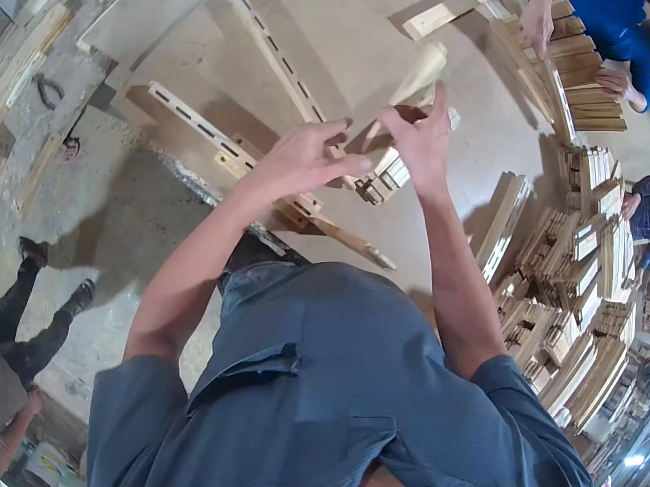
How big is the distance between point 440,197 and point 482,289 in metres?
0.13

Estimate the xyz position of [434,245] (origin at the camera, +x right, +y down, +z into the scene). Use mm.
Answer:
(147, 3, 384)

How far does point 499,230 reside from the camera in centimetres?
63.7

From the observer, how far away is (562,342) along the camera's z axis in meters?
0.48

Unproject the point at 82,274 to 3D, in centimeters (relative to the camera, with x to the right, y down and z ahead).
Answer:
(-115.0, 14.2, 107.5)

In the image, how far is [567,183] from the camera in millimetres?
708

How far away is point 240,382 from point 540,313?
668 mm

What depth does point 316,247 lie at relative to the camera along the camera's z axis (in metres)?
0.57

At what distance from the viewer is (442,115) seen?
0.34 meters

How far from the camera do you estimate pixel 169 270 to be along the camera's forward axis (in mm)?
302

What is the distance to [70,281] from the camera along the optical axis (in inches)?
41.03

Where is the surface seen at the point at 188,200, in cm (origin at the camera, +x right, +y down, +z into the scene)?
(-60.0, -18.9, 121.5)

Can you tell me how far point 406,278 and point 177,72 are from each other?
2.027 ft

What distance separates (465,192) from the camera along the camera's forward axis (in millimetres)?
620

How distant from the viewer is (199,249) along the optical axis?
12.22 inches

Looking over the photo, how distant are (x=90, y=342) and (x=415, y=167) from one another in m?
1.64
